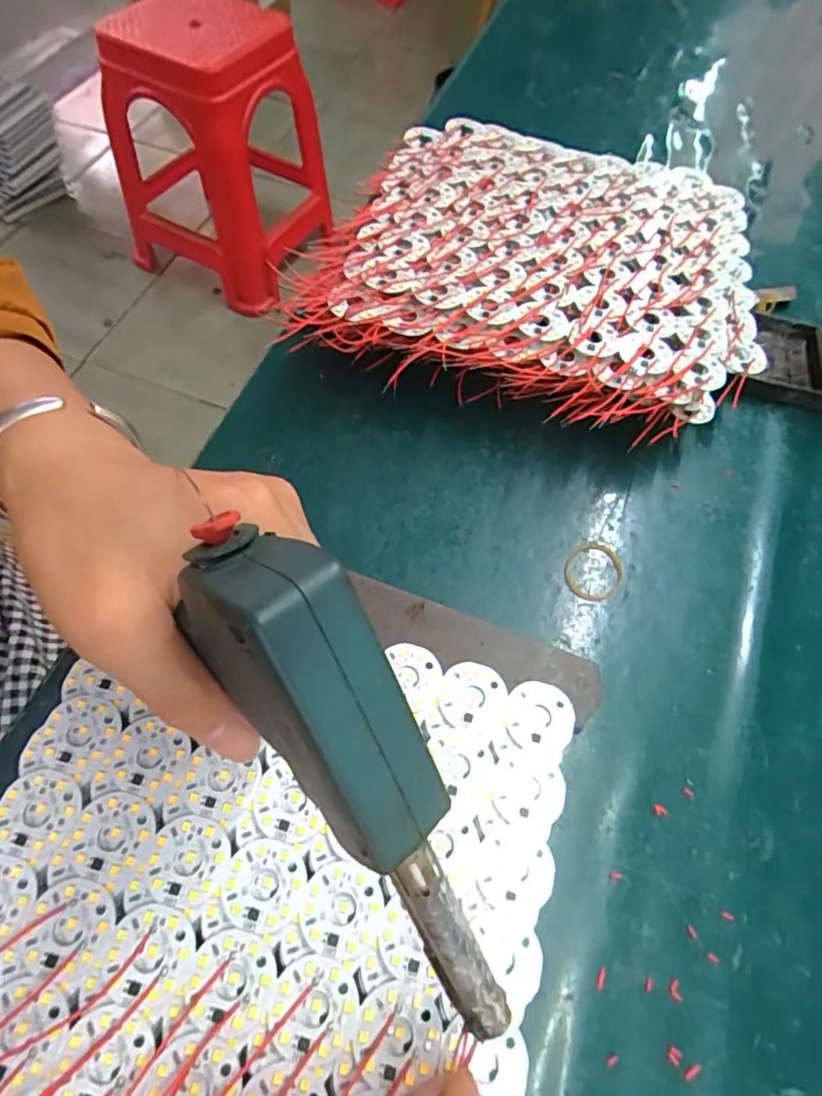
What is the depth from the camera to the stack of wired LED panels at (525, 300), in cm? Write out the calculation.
Edges: (314, 252), (765, 364)
Actual size across the line of sight ≈ 31.8 cm
Size in the image = √((765 - 314)² + (364 - 252)²) = 465 px
Focal length ≈ 580 px
Distance from the camera = focal length · actual size / size in the image = 580 · 31.8 / 465 = 39.7 cm
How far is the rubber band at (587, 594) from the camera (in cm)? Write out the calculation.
Edges: (593, 540), (593, 603)
Actual size across the line of sight ≈ 3.4 cm
Size in the image = 603 - 540 = 63 px
Distance from the camera = focal length · actual size / size in the image = 580 · 3.4 / 63 = 31.3 cm
